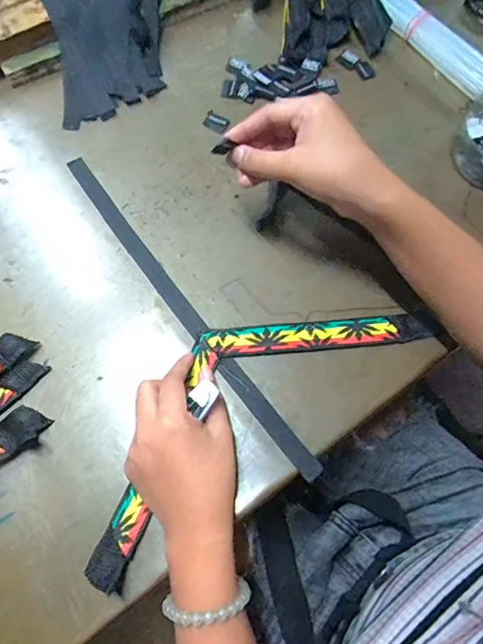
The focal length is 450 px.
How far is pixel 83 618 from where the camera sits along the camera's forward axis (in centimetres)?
32.5

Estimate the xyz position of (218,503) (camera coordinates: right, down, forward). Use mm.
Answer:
(-16, 127, 317)

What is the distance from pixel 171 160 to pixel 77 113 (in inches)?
4.53

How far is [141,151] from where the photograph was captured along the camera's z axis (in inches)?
18.48

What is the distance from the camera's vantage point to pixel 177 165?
462mm

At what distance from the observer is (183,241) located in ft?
1.417

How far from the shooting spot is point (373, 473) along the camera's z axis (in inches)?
19.67

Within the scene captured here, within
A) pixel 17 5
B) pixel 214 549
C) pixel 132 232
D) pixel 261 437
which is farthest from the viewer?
pixel 17 5

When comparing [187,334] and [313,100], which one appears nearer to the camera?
[313,100]

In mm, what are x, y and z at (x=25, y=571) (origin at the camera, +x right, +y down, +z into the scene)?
(-159, 184, 335)

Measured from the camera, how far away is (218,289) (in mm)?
417

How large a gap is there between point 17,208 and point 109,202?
0.090 m

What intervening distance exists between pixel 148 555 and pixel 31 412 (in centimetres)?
14.5

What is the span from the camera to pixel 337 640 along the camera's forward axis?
39.3cm

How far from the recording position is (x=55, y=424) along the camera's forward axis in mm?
370

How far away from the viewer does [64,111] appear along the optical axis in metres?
0.480

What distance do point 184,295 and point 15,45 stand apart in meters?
0.333

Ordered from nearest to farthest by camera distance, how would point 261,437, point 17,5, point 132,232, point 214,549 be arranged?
point 214,549, point 261,437, point 132,232, point 17,5

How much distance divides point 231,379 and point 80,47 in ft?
1.255

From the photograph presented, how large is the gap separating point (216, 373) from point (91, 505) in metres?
0.141

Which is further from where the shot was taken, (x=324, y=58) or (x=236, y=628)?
(x=324, y=58)

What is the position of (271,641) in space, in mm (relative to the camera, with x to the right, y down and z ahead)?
(29, 302, 431)

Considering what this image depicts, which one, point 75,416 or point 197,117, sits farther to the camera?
point 197,117
